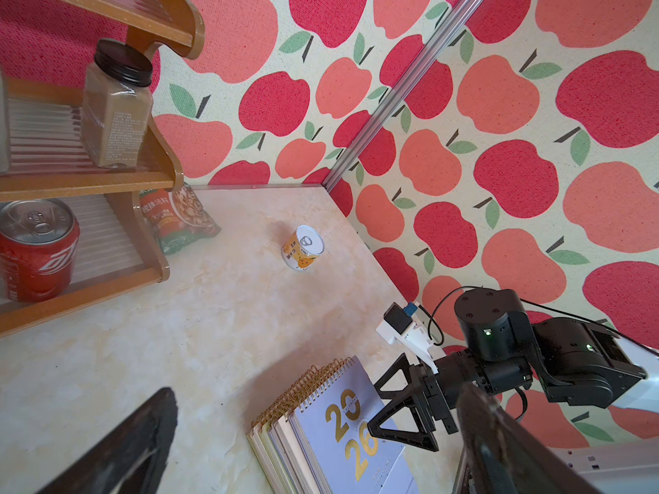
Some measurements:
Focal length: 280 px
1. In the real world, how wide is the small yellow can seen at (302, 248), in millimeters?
Around 91 mm across.
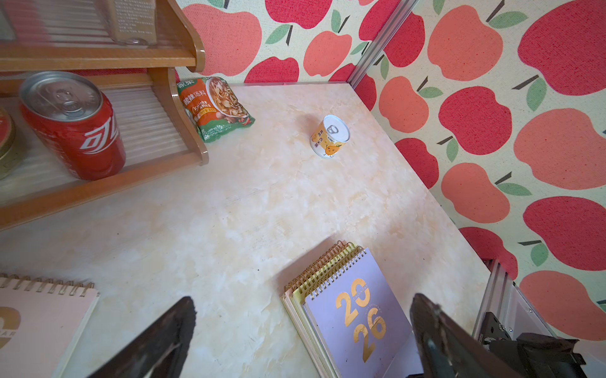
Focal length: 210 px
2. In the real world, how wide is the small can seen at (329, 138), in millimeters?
Around 65 mm across.
